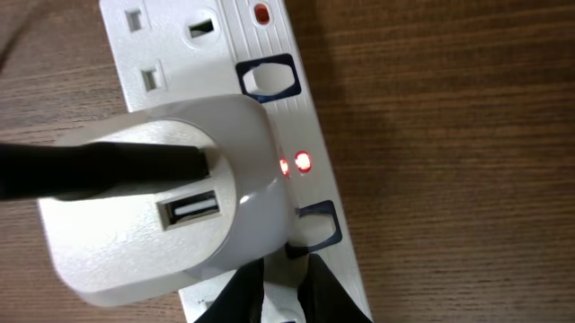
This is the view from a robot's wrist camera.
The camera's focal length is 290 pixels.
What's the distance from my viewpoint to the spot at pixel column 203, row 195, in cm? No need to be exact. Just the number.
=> 7
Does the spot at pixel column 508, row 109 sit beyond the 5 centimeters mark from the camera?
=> yep
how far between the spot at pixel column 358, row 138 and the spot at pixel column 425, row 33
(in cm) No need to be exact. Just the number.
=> 5
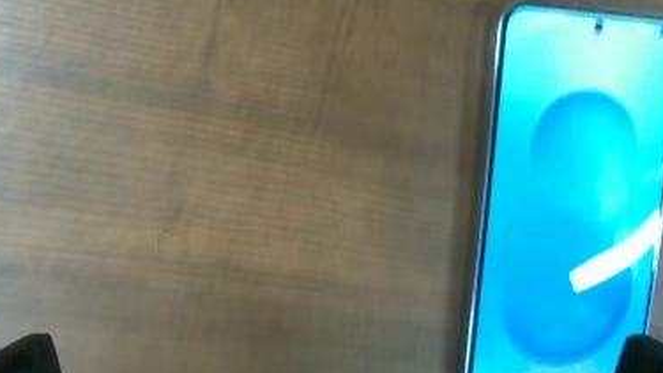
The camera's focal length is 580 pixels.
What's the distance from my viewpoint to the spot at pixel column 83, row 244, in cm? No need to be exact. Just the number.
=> 17
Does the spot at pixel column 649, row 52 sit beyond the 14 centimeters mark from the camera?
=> yep
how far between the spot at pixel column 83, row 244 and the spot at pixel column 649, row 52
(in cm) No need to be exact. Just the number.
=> 19
